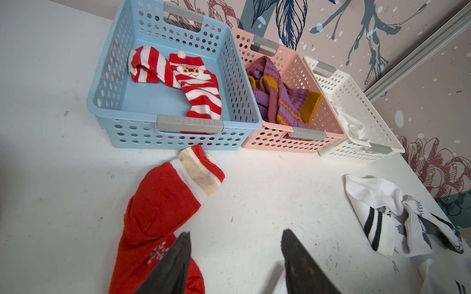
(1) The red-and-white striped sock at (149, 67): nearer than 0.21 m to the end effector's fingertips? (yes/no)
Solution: No
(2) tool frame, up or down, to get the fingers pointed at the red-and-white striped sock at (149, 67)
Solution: Up
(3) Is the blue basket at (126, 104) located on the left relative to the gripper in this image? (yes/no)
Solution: Yes
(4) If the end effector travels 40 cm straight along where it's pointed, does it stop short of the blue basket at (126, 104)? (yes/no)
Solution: No
